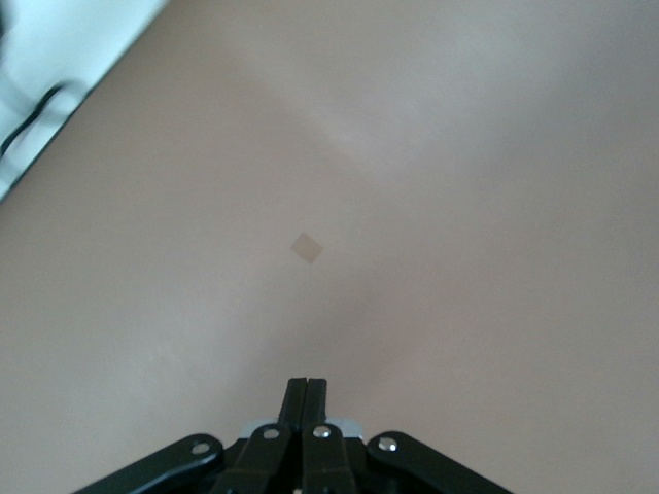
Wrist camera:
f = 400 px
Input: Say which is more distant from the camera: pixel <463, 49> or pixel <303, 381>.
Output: pixel <463, 49>
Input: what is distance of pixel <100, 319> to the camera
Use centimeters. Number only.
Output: 46.4
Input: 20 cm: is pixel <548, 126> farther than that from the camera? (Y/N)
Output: Y
